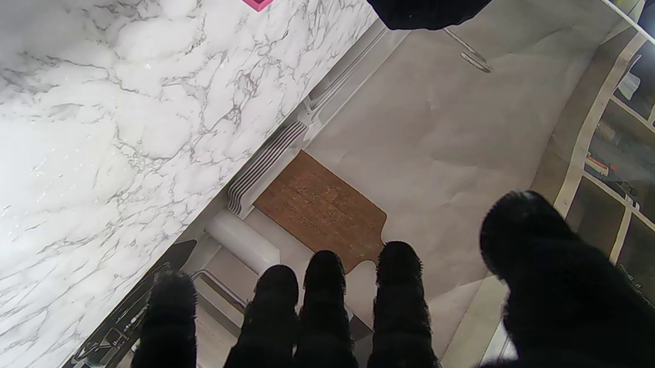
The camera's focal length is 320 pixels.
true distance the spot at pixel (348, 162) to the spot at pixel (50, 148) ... 0.565 meters.
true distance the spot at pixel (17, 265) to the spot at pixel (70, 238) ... 0.045 meters.
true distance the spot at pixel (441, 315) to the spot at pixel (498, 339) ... 0.121 meters.
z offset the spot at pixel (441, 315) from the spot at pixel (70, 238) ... 0.358 meters.
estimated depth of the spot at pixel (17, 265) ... 0.237 meters.
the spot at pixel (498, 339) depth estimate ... 0.631 meters.
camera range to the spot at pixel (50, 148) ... 0.197 meters.
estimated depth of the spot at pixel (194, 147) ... 0.386 meters.
